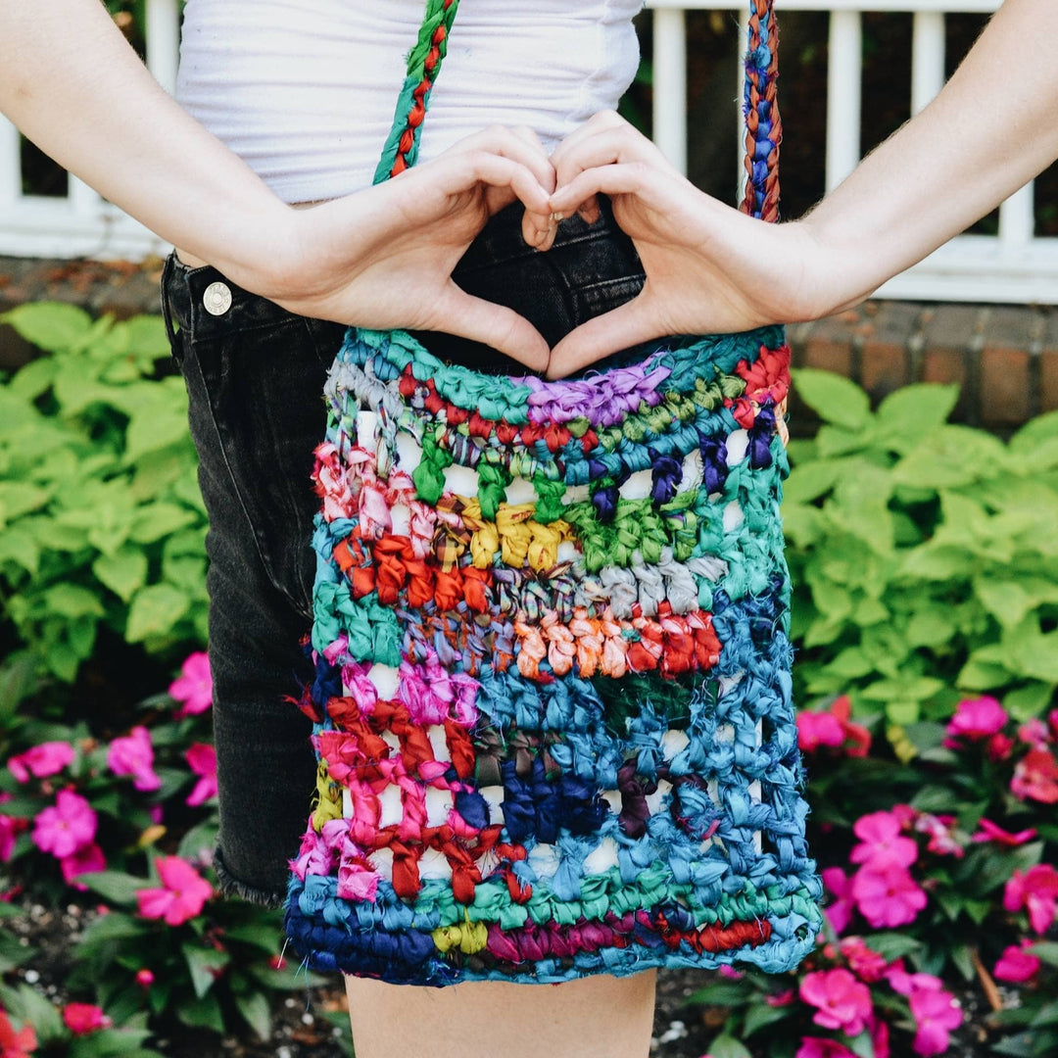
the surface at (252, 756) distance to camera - 130.8 centimetres.
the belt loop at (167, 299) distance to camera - 122.1 centimetres.
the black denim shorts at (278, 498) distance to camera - 119.1 centimetres.
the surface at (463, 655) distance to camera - 110.5 centimetres.
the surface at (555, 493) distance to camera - 109.6 centimetres.
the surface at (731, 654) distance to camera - 112.3 centimetres.
